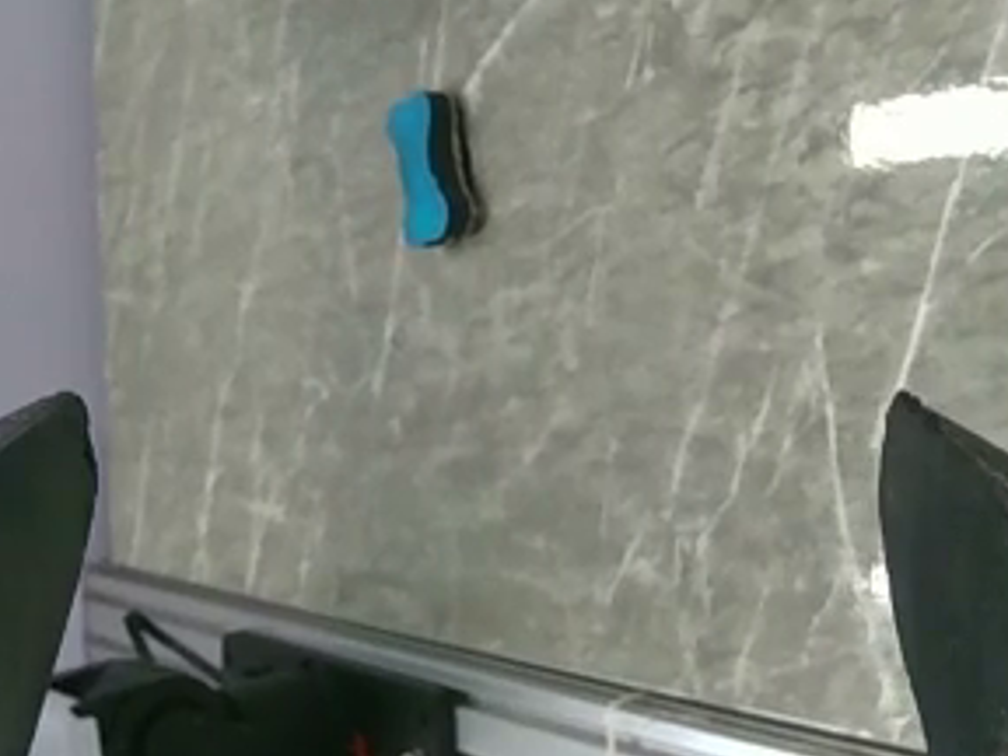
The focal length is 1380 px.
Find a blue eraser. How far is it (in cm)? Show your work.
Location: (442, 211)
Edges: (422, 91), (446, 243)
Apparent span = sqrt((446 - 422)^2 + (243 - 91)^2) = 154 px
Physical span: about 7.2 cm
Distance = focal length * physical span / apparent span = 1380 * 7.2 / 154 = 64.5 cm
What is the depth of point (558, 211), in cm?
60.7
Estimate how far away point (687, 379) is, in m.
0.553
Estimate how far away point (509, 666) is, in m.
0.633
